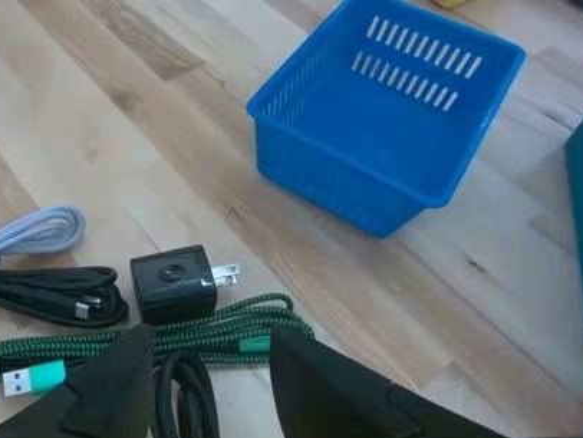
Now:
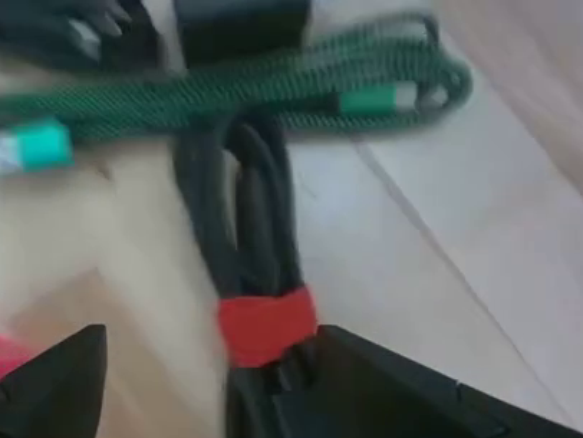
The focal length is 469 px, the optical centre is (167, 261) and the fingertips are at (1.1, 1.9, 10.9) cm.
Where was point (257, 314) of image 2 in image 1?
out of view
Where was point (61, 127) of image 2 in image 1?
[60, 361]
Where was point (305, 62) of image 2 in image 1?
[215, 321]
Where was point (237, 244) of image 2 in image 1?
out of view
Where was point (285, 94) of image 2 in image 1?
[205, 341]
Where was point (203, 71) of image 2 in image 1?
[154, 327]
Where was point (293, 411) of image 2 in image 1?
out of view
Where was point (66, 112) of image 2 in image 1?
[63, 352]
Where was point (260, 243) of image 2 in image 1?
out of view
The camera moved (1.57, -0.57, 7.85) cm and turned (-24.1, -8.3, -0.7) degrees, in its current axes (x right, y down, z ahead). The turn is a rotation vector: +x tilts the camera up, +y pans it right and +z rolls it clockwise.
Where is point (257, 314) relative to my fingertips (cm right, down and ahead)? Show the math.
Same point in image 1: out of view, so can't triangulate
Depth by eye: about 12.6 cm
Right of the camera = (x - centre x) * depth / focal length = (257 - 167) * 12.6 / 469 = 2.4 cm
Down from the camera = (y - centre y) * depth / focal length = (314 - 261) * 12.6 / 469 = 1.4 cm
Offset = (right, down, depth) - fingertips = (2.4, 1.4, 12.6) - (1.1, 1.9, 10.9) = (1.3, -0.5, 1.7) cm
Between the fingers? no
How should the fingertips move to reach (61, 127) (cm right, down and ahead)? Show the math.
Same point in image 1: (60, 361)
Lens distortion: small
Corrected for the turn = (60, 361) rotated by (24.1, 8.3, 0.7) degrees = (131, 160)
Disparity in x = 131 - 61 = 70 px
Pixels from centre = 131 - 167 = -36 px
Depth = (focal length * move right - pixels from centre * move ahead) / disparity = (469 * 1.57 - (-36) * 7.85) / 70 = (736.33 - (-282.6)) / 70 = 1018.93 / 70 = 14.6 cm
Right of the camera = (x - centre x) * depth / focal length = (61 - 167) * 14.6 / 469 = -3.3 cm
Down from the camera = (y - centre y) * depth / focal length = (127 - 261) * 14.6 / 469 = -4.2 cm
Offset = (right, down, depth) - fingertips = (-3.3, -4.2, 14.6) - (1.1, 1.9, 10.9) = (-4.4, -6.1, 3.7) cm
Between the fingers? no
